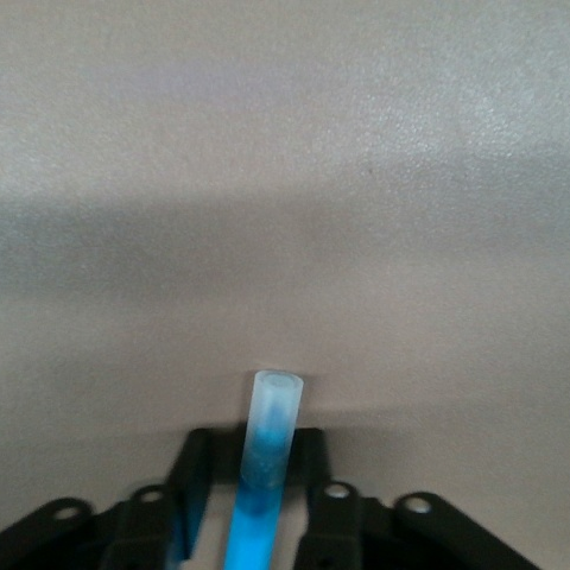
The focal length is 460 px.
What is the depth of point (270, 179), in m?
0.138
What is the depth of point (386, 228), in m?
0.141
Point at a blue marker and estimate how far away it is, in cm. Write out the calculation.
Pixel: (277, 391)
Edge pixels: (241, 468), (285, 476)
Apparent size = √((285 − 241)² + (476 − 468)²) = 45 px
Actual size ≈ 1.5 cm
Distance = focal length × actual size / apparent size = 460 × 1.5 / 45 = 15.3 cm
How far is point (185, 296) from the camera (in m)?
0.146
